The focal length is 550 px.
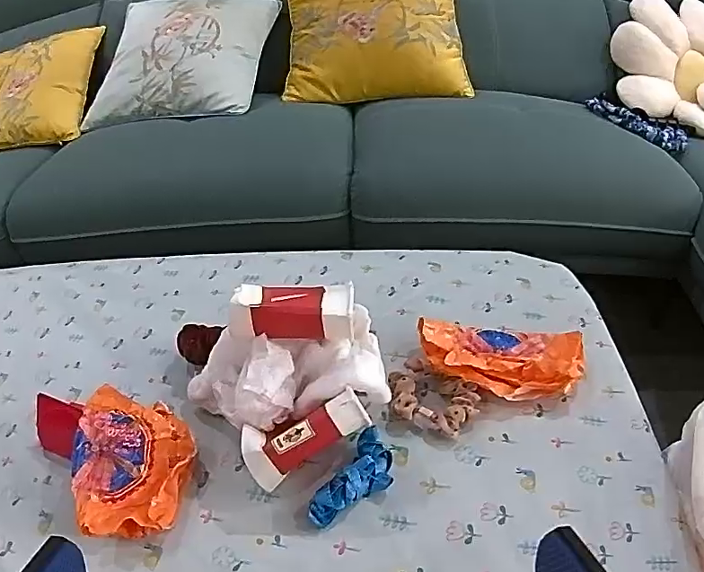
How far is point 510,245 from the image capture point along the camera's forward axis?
3.248 ft

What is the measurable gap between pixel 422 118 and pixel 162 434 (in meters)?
0.91

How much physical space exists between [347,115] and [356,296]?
742 millimetres

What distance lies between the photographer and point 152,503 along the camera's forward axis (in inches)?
12.99

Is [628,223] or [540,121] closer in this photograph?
[628,223]

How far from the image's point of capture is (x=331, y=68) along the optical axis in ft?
3.98

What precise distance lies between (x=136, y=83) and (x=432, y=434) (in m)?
1.10

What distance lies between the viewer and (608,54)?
1310 millimetres

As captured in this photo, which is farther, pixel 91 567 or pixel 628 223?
pixel 628 223

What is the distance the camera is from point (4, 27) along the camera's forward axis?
4.444ft

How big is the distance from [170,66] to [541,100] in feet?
2.82

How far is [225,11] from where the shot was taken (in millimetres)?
1217

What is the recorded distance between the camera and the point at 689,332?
3.856ft

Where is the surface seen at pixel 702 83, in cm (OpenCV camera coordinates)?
(94.8, -58.4, 121.4)

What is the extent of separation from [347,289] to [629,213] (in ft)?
2.58

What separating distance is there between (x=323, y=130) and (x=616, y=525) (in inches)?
36.43

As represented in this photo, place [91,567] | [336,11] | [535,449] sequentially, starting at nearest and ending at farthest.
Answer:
[91,567] → [535,449] → [336,11]

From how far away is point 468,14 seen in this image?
1299 mm

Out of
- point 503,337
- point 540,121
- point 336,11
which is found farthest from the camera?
point 336,11

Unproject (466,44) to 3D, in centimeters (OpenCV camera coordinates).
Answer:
(29.5, -62.1, 129.9)

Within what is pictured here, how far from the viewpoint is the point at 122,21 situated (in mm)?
1330

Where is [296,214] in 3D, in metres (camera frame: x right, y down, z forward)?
(-0.095, -0.128, 0.969)

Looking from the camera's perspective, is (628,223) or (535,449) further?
(628,223)
